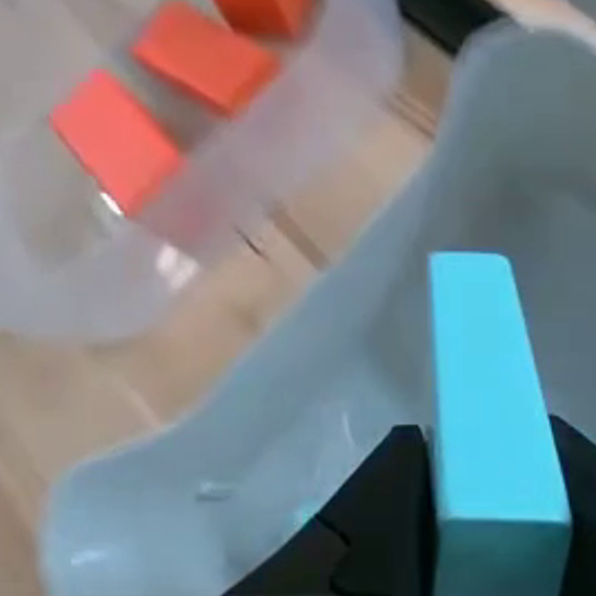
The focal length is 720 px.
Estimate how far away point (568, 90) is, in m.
0.206
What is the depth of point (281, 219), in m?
0.289
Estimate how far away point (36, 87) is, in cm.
34.1
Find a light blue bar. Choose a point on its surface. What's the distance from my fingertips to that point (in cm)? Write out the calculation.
Where the fingertips would meet: at (475, 452), depth ≈ 10.9 cm
Light blue bar: at (481, 428), depth ≈ 8.7 cm
Forward = object depth - fingertip depth = 8.7 - 10.9 = -2.2 cm
Right of the fingertips ≈ -0.1 cm
Down from the fingertips ≈ -0.7 cm
Total distance = sqrt(forward^2 + right^2 + down^2) = sqrt((-2.2)^2 + (-0.1)^2 + (-0.7)^2) = 2.3 cm
